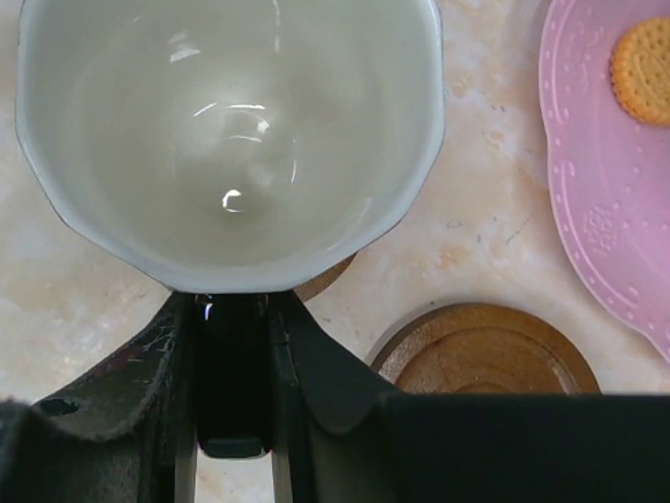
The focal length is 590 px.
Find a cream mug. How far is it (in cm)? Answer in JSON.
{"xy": [233, 90], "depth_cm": 14.1}
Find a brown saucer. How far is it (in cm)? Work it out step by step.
Position in the image: (475, 349)
Opposite edges: (383, 348), (576, 348)
Apparent span = 576 − 383 = 193 px
Physical span ≈ 8.6 cm
Distance from the camera = focal length × physical span / apparent span = 590 × 8.6 / 193 = 26.3 cm
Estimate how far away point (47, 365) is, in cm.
25.1
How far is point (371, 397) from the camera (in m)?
0.077
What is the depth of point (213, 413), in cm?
12.0
